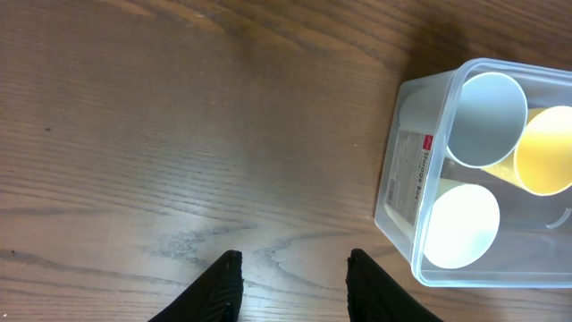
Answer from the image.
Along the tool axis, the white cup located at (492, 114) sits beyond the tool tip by 17.5 cm.
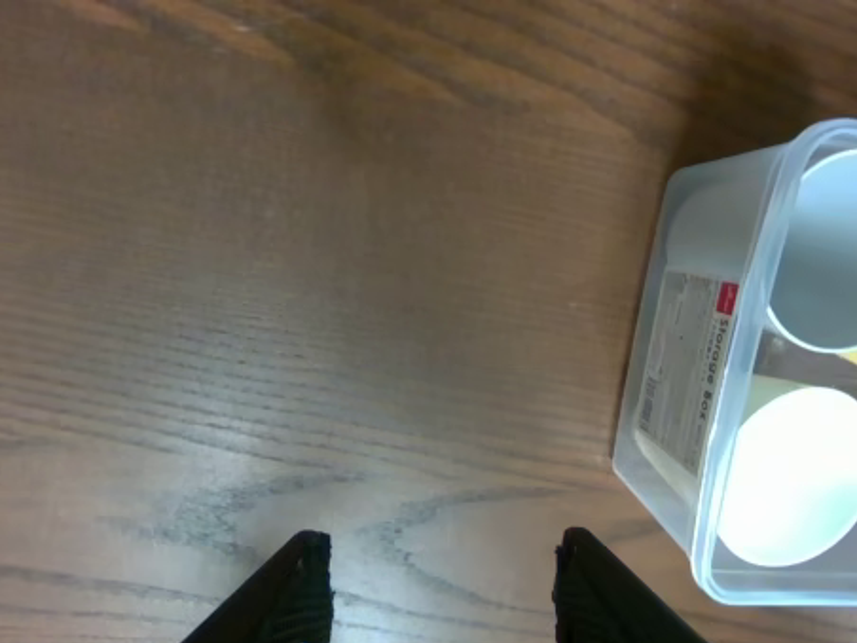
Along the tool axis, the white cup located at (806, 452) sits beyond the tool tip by 13.2 cm.
